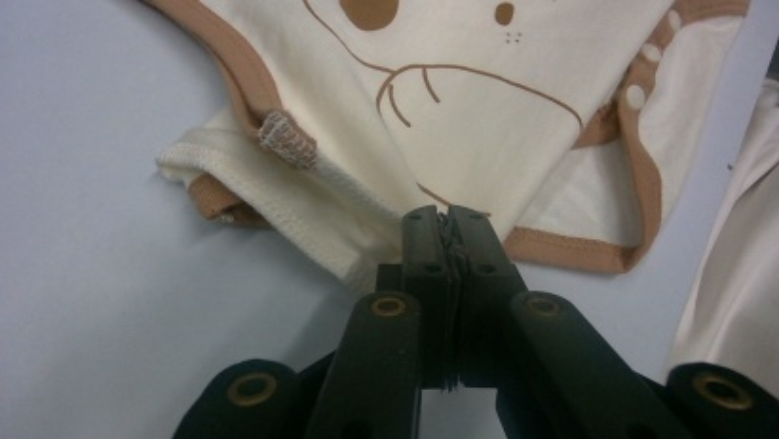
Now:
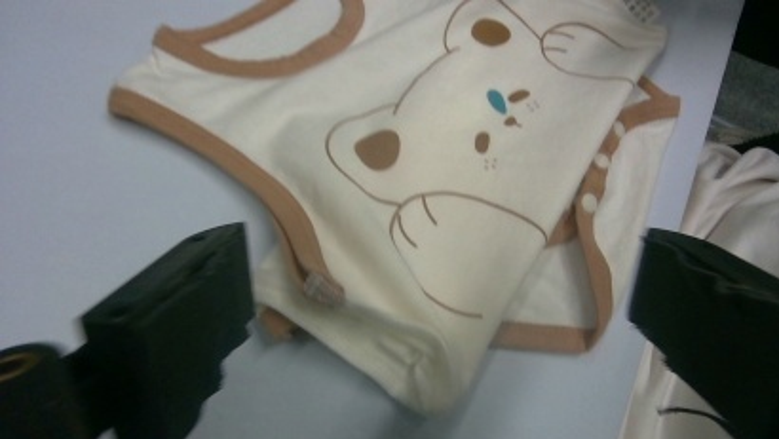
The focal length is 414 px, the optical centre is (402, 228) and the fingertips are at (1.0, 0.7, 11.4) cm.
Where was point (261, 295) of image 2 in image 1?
[195, 158]
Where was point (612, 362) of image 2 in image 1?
[657, 290]
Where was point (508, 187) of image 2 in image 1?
[535, 64]
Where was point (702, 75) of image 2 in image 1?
out of view
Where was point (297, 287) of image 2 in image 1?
[248, 141]
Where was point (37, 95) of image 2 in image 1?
out of view
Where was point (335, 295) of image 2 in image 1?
[302, 147]
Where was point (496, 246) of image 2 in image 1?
[516, 131]
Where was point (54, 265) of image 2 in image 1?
out of view
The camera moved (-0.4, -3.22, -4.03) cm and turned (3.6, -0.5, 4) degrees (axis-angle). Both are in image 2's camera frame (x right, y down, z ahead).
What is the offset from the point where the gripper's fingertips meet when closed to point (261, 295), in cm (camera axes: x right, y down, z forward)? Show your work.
In image 1: (195, 158)
Lens distortion: small
Without the rotation = (195, 158) rotated by (-3.6, 0.5, -4) degrees = (198, 199)
Parallax in y = 199 − 295 = -96 px
Pixels from centre = 199 − 228 = -29 px
Depth = (focal length × move down − pixels from centre × move ahead) / parallax = (414 × (-3.22) − (-29) × (-4.03)) / (-96) = (-1333.08 − 116.87) / (-96) = -1449.95 / (-96) = 15.1 cm
Right of the camera = (x − centre x) × depth / focal length = (261 − 402) × 15.1 / 414 = -5.1 cm
Down from the camera = (y − centre y) × depth / focal length = (295 − 228) × 15.1 / 414 = 2.4 cm
From the fingertips = (right, down, depth) − fingertips = (-5.1, 2.4, 15.1) − (1.0, 0.7, 11.4) = (-6.1, 1.7, 3.7) cm
Between the fingers? no
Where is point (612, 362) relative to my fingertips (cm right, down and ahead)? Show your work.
In image 1: (657, 290)
Lens distortion: small
Without the rotation = (657, 290) rotated by (-3.6, 0.5, -4) degrees = (669, 299)
Parallax in y = 299 − 362 = -63 px
Pixels from centre = 299 − 228 = 71 px
Depth = (focal length × move down − pixels from centre × move ahead) / parallax = (414 × (-3.22) − 71 × (-4.03)) / (-63) = (-1333.08 − (-286.13)) / (-63) = -1046.95 / (-63) = 16.6 cm
Right of the camera = (x − centre x) × depth / focal length = (612 − 402) × 16.6 / 414 = 8.4 cm
Down from the camera = (y − centre y) × depth / focal length = (362 − 228) × 16.6 / 414 = 5.4 cm
From the fingertips = (right, down, depth) − fingertips = (8.4, 5.4, 16.6) − (1.0, 0.7, 11.4) = (7.4, 4.7, 5.2) cm
Between the fingers? no
